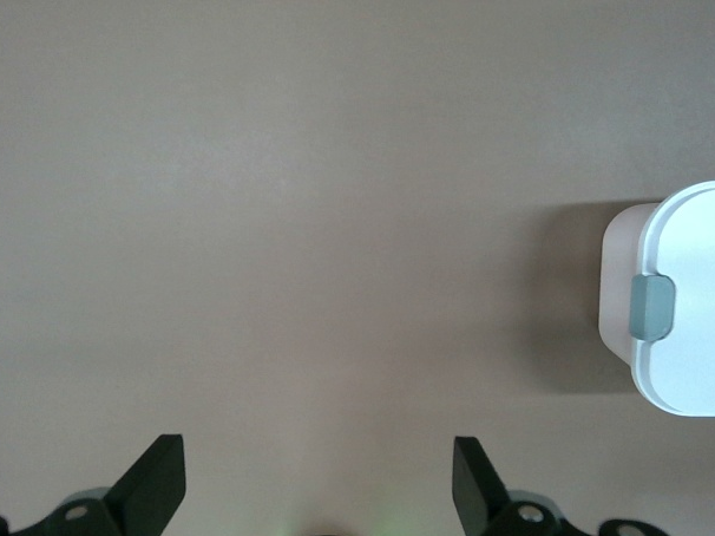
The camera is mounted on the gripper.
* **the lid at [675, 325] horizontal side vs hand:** right
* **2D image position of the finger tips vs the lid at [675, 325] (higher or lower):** lower
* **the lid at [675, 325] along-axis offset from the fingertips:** 28 cm
